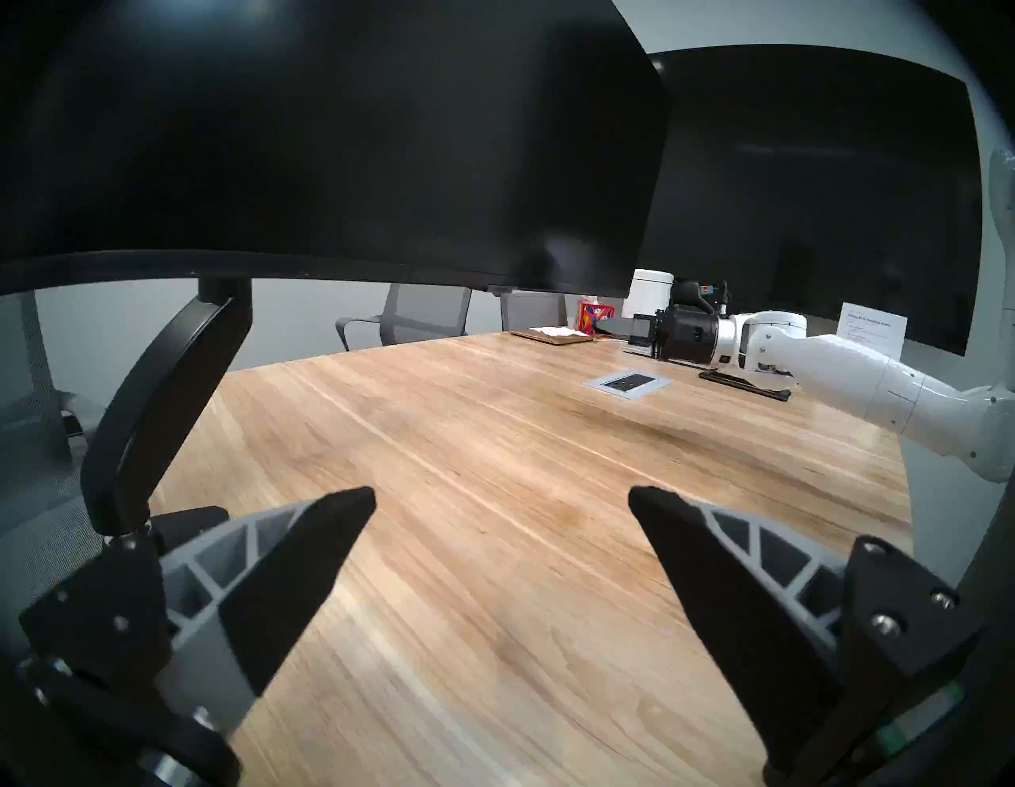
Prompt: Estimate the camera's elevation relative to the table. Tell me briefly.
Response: It's 240 mm up.

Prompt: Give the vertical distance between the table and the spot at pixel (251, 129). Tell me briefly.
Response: It's 302 mm up.

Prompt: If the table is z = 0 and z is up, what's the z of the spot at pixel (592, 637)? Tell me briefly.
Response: Its height is 0 mm.

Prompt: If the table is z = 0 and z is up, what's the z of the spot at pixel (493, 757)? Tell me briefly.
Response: It's 0 mm up.

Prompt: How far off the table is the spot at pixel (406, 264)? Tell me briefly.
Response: Its height is 231 mm.

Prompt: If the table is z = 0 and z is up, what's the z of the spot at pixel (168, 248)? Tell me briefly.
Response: It's 238 mm up.

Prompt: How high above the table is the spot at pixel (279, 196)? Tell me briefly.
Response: It's 267 mm up.

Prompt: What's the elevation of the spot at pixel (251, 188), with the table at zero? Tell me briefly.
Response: Its height is 270 mm.

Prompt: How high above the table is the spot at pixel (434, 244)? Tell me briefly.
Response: It's 247 mm up.

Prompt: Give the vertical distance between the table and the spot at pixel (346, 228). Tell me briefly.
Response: It's 252 mm up.

